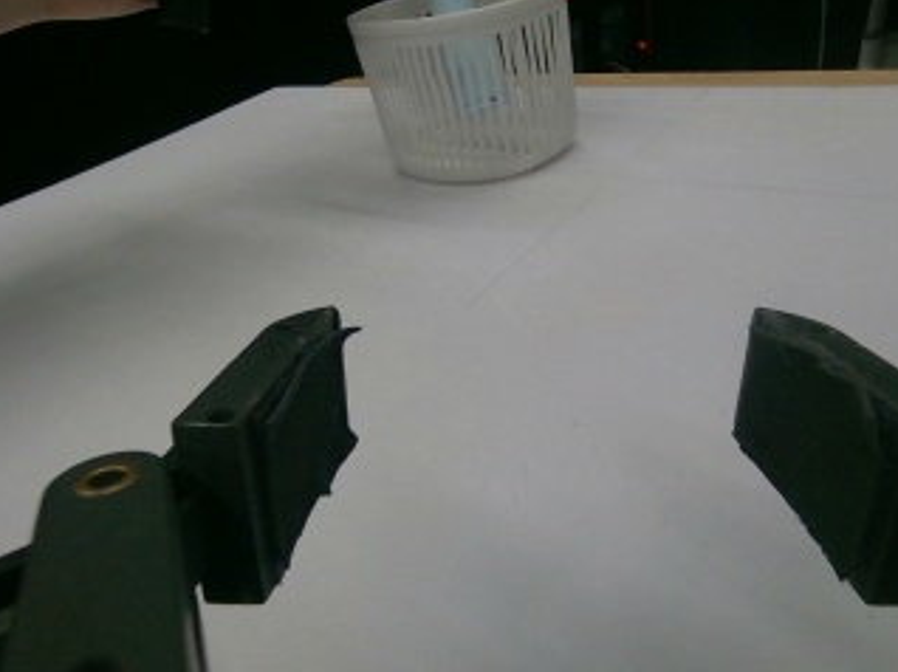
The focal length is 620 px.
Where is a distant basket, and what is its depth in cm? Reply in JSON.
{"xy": [475, 91], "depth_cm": 32.8}
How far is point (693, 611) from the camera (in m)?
0.142
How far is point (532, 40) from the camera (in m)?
0.323
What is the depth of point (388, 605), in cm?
15.7
